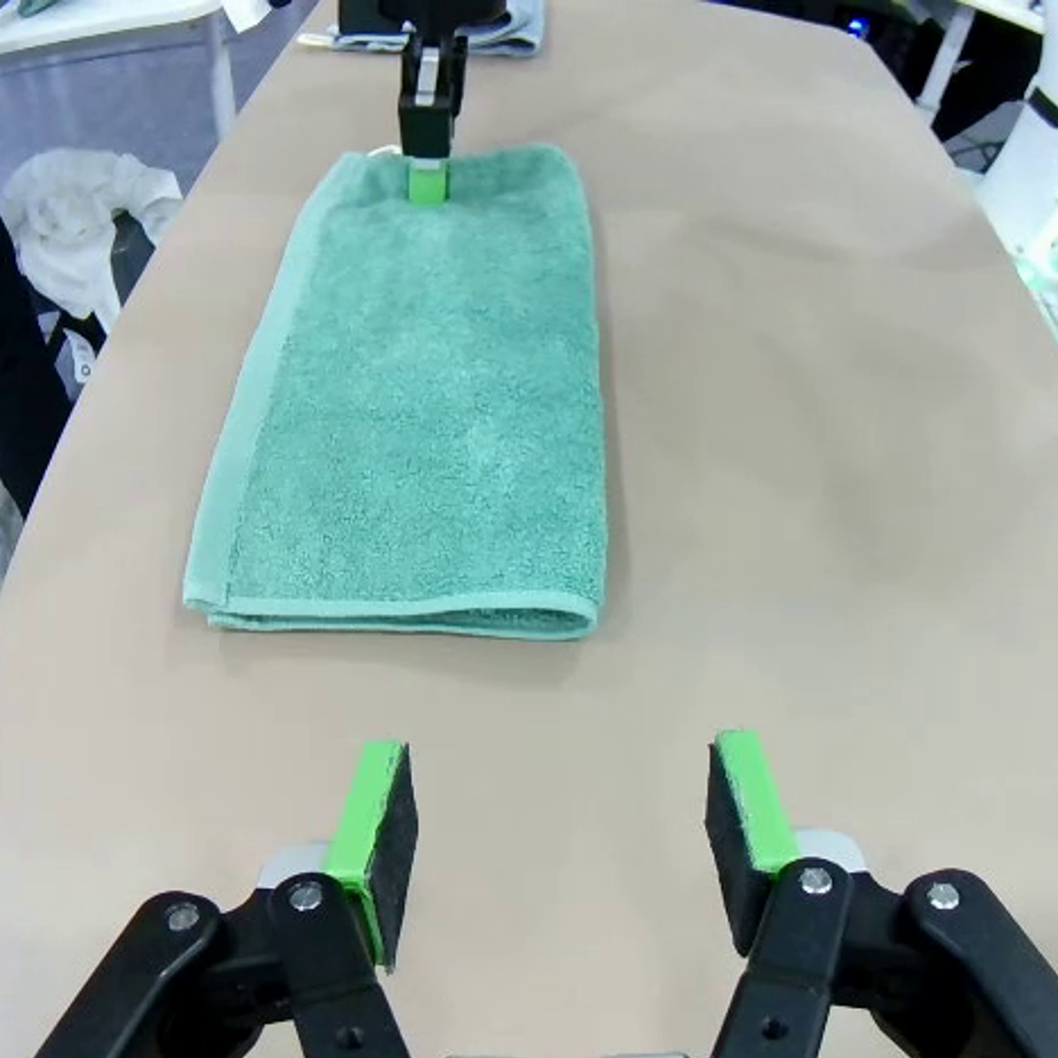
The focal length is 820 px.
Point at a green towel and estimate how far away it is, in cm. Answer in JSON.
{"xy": [405, 480], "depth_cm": 36.1}
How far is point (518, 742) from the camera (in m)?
0.30
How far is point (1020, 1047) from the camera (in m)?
0.07
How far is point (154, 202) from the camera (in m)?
1.16
